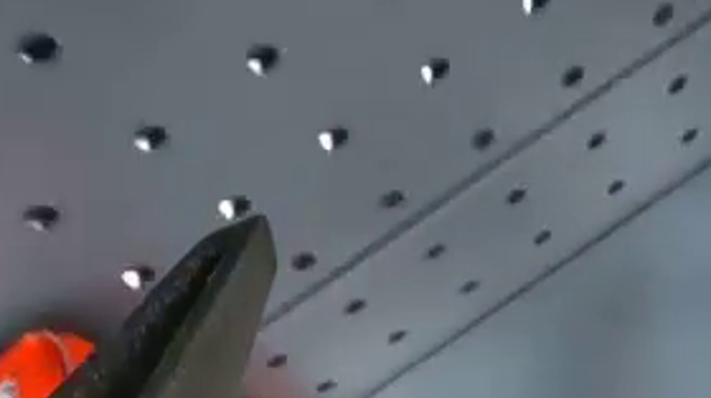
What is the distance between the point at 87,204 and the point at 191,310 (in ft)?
0.189

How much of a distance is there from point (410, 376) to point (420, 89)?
0.091m

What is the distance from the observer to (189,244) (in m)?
0.173

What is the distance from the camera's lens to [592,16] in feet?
0.567

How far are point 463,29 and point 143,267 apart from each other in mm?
78

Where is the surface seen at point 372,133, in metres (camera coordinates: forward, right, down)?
(0.172, 0.004, -0.013)

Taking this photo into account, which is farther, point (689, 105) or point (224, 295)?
point (689, 105)

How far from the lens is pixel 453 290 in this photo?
0.707 feet

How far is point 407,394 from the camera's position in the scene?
0.224m

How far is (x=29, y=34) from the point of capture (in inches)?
5.31

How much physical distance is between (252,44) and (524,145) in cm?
7.0

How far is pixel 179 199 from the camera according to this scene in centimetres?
16.5

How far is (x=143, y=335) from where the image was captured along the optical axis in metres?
0.104

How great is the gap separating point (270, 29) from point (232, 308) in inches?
2.10

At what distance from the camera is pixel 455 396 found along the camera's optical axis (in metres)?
0.217

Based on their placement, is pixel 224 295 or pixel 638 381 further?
pixel 638 381

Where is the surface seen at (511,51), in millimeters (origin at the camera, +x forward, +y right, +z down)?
(171, 32, -30)

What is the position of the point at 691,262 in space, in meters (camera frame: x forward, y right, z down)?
(0.207, 0.089, 0.016)

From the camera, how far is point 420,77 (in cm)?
16.7

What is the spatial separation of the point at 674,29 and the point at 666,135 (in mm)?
33
